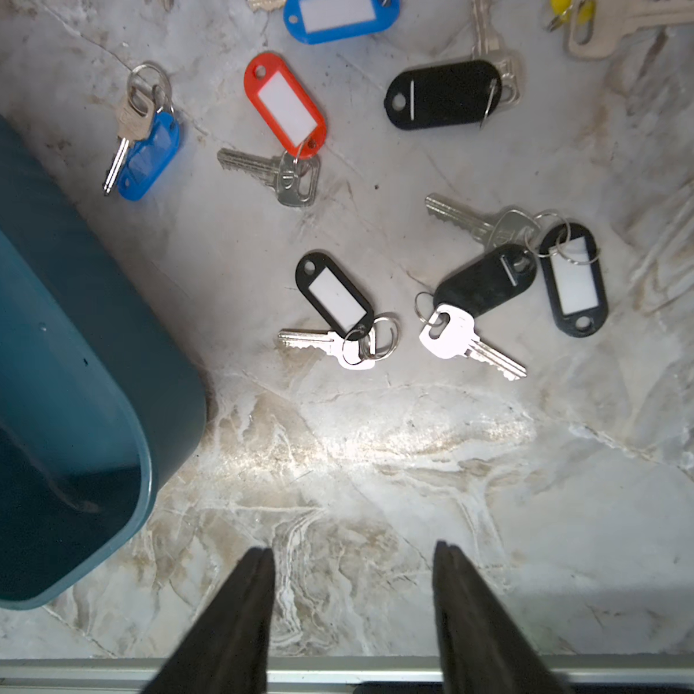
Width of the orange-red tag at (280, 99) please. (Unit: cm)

approximately 2.2 cm

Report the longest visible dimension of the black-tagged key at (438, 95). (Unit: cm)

approximately 4.9 cm

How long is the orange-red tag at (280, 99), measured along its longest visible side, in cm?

approximately 4.9 cm

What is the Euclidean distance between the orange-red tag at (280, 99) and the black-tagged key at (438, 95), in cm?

approximately 7.2 cm

